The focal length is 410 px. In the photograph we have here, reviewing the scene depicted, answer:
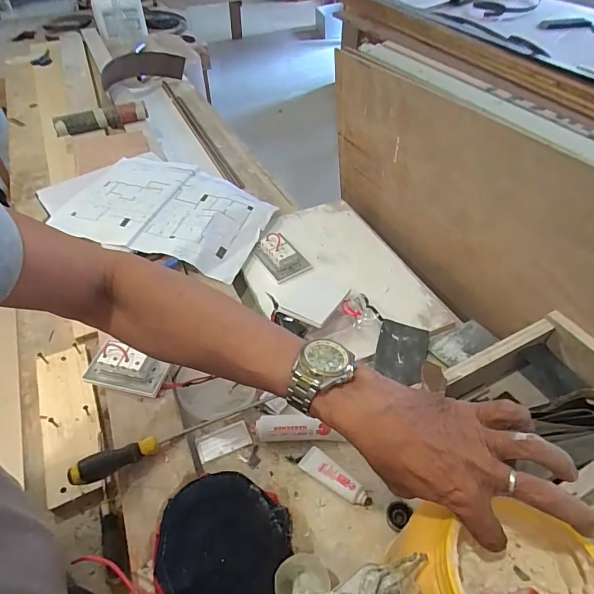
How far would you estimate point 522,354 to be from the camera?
0.628 metres

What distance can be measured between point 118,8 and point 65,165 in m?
1.235

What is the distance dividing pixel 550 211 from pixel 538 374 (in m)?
0.257

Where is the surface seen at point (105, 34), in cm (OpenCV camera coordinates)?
(-102.0, -139.4, 216.4)

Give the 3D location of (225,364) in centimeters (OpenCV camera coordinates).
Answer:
(-6.1, 5.7, 34.6)

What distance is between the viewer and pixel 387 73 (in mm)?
777

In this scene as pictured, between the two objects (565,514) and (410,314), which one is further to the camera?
(410,314)

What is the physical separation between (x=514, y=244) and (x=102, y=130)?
1.107 metres

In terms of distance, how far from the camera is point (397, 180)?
2.792 ft

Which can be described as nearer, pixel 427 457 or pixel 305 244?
pixel 427 457

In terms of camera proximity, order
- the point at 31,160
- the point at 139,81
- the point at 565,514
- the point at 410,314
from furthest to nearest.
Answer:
the point at 139,81 > the point at 31,160 > the point at 410,314 > the point at 565,514

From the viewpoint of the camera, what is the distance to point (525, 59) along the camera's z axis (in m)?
2.050

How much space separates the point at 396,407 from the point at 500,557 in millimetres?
179

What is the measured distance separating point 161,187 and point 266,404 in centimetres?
54.1

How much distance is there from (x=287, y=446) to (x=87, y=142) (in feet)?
3.441

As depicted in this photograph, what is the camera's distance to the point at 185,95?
1499 millimetres

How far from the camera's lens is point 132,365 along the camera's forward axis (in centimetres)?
58.9

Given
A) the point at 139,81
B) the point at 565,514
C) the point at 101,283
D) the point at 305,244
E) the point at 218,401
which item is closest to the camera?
the point at 565,514

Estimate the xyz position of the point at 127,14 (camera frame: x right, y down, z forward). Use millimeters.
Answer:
(-820, -1368, 1976)

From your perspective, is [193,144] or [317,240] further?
[193,144]

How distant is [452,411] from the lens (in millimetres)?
335

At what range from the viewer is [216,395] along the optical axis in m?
0.636

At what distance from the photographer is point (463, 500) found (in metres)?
0.300
